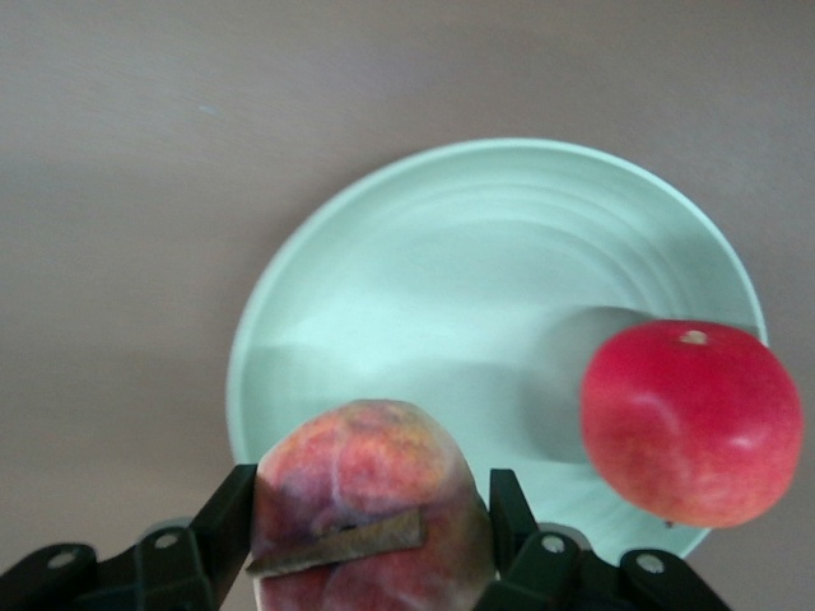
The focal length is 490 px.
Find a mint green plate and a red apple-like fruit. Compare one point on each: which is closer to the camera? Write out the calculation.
Mint green plate: pixel (456, 285), depth ≈ 21.5 cm
Red apple-like fruit: pixel (369, 461), depth ≈ 12.9 cm
Comparison: 12.9 < 21.5
Closer to the camera: red apple-like fruit
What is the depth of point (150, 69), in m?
0.193
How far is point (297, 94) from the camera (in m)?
0.197
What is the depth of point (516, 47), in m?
0.194
